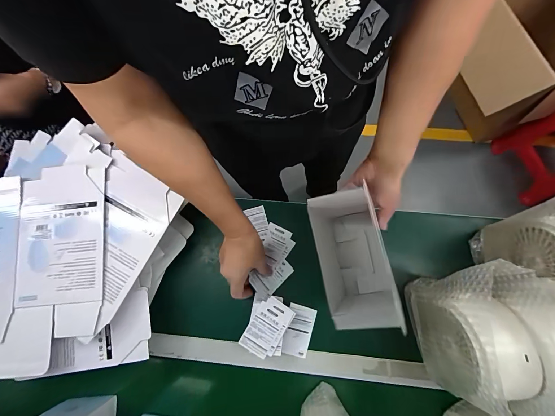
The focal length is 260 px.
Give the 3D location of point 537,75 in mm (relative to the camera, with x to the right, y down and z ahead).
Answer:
(949, -485, 961)

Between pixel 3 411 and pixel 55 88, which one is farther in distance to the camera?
pixel 55 88

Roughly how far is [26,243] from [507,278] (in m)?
0.794

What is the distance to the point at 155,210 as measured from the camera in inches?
18.82

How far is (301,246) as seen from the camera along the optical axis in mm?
561

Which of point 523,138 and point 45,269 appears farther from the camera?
point 523,138

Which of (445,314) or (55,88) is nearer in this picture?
(445,314)

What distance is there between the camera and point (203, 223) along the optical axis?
1.878 feet

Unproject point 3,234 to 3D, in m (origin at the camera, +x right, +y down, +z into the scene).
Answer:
(-0.507, 0.050, 0.487)

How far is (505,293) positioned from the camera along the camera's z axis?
1.275 feet

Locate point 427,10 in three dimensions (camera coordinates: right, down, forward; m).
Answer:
(0.169, -0.222, 0.296)

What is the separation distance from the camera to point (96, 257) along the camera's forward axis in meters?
0.463

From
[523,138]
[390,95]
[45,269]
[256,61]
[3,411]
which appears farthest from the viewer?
[523,138]

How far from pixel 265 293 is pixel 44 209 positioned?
43.8cm

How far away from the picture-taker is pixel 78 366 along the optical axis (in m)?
0.466

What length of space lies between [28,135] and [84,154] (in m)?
0.516

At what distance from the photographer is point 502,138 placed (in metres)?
1.315

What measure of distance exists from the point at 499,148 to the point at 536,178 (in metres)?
0.214

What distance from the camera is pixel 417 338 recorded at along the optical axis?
0.510m

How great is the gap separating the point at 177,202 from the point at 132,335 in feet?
0.824

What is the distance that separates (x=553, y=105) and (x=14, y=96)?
78.28 inches

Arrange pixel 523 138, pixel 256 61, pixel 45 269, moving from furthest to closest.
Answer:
1. pixel 523 138
2. pixel 45 269
3. pixel 256 61

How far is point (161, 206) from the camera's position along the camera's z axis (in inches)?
18.86
